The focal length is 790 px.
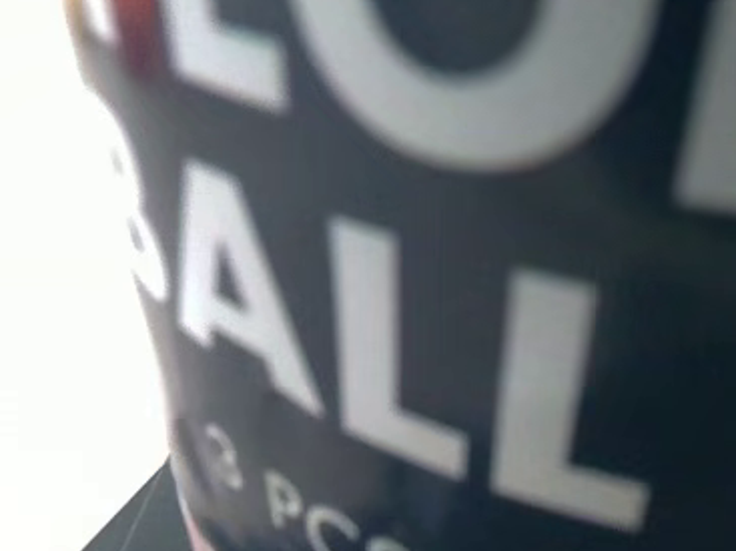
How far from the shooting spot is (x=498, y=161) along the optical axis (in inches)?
1.70

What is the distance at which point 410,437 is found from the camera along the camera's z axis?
0.169 feet

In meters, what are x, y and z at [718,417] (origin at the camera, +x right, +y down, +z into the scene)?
(0.020, 0.008, 0.043)

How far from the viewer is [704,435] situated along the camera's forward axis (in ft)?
0.144

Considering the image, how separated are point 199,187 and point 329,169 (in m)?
0.010

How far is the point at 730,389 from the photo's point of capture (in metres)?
0.042

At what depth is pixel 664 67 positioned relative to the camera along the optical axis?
1.55 inches

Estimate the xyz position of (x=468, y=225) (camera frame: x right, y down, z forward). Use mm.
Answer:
(6, -3, 45)

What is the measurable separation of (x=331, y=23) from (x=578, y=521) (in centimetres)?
3.3

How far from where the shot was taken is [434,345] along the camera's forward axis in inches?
1.90

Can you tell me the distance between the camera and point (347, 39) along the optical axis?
0.045 meters

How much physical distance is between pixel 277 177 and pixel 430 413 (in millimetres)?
17

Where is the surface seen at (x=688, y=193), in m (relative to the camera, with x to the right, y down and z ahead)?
(0.017, -0.004, 0.040)

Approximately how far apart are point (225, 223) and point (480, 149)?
0.018m

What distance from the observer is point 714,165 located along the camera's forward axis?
0.130 ft

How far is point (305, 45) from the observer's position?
1.80 inches
